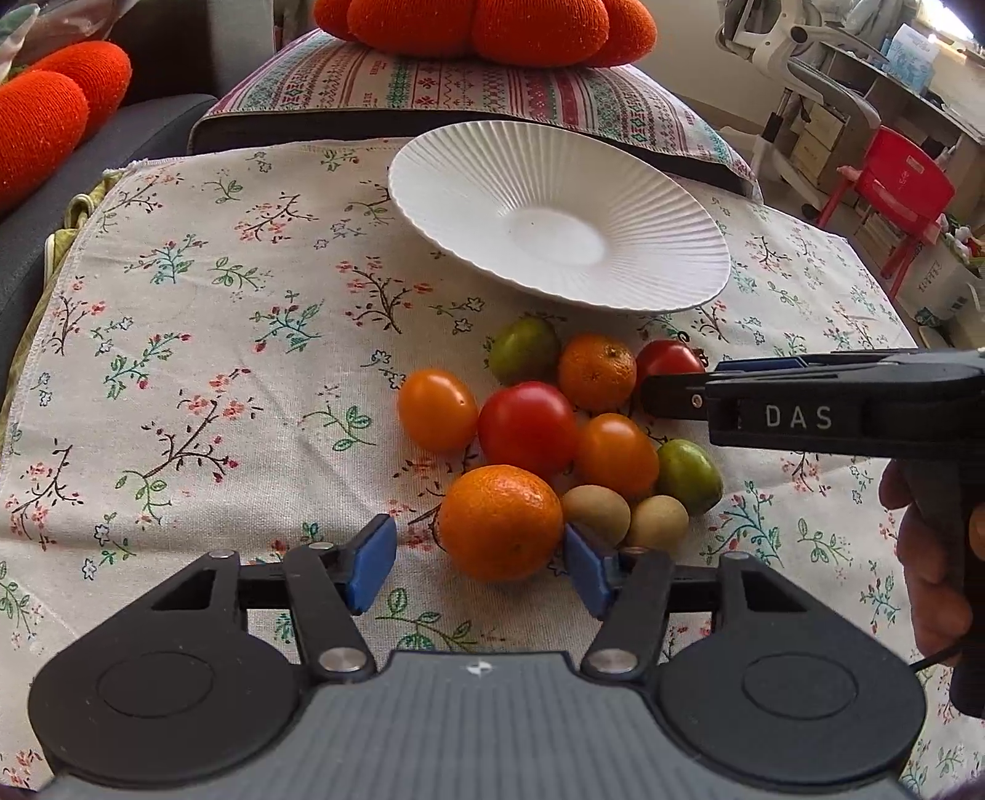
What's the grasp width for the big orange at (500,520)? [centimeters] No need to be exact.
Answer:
4 cm.
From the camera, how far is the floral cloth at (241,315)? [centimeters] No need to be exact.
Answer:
22 cm.
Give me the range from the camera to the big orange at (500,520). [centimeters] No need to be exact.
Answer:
15 cm.
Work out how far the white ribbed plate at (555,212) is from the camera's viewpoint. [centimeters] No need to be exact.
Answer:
29 cm.
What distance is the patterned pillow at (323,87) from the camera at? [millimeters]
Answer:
306 mm.
